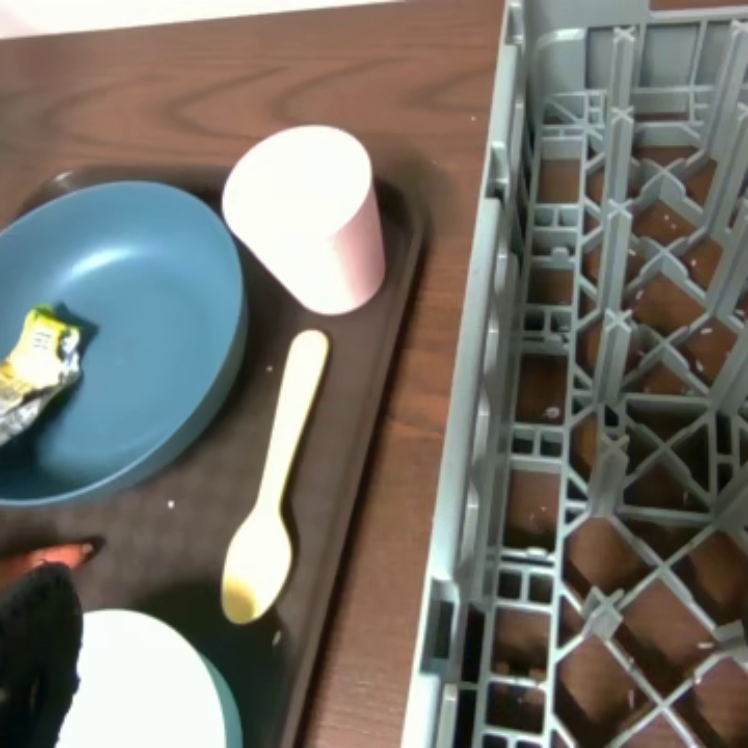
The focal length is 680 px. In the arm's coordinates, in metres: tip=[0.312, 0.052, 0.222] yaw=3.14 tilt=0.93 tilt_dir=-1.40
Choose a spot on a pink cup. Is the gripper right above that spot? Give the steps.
Pink cup: at (302, 200)
Going straight down, the gripper lands at: (511, 690)
Offset right in the image ≈ -0.086 m
Offset up in the image ≈ 0.225 m
Image right, in the arm's axes = (cos(yaw), sin(yaw)) = (cos(3.14), sin(3.14)) = (-1.000, 0.002)
Image up, in the arm's axes = (-sin(yaw), cos(yaw)) = (-0.002, -1.000)
Move = offset right × image right + offset up × image up = -0.086 × (-1.000, 0.002) + 0.225 × (-0.002, -1.000) = (0.086, -0.225) m
Goal = tip + move = (0.312, 0.052) + (0.086, -0.225) = (0.398, -0.173) m
Distance to move = √(0.086² + (-0.225)²) = 0.241 m
Lined up (within 0.02 m)? 0.241 ≥ 0.02, so no
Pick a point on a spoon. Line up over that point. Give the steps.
Spoon: at (260, 543)
Going straight down, the gripper lands at: (511, 690)
Offset right in the image ≈ -0.120 m
Offset up in the image ≈ 0.068 m
Image right, in the arm's axes = (cos(yaw), sin(yaw)) = (cos(3.14), sin(3.14)) = (-1.000, 0.002)
Image up, in the arm's axes = (-sin(yaw), cos(yaw)) = (-0.002, -1.000)
Move = offset right × image right + offset up × image up = -0.120 × (-1.000, 0.002) + 0.068 × (-0.002, -1.000) = (0.120, -0.068) m
Goal = tip + move = (0.312, 0.052) + (0.120, -0.068) = (0.432, -0.016) m
Distance to move = √(0.120² + (-0.068)²) = 0.138 m
Lined up already (within 0.02 m)? 0.138 ≥ 0.02, so no
